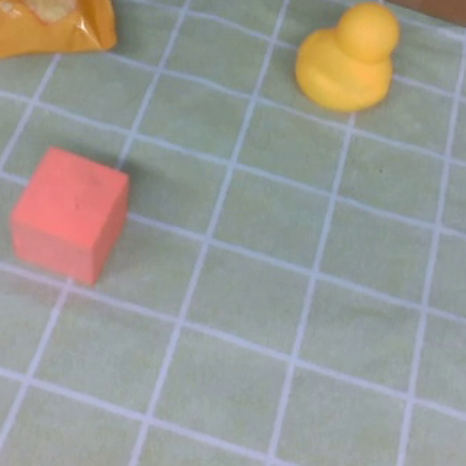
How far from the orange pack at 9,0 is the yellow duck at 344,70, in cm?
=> 15.8 centimetres
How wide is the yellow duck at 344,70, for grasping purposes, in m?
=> I'd say 0.043 metres.
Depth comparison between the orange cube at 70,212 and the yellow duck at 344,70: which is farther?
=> The yellow duck lies farther out.
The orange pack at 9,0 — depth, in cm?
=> 40.3 centimetres, roughly.
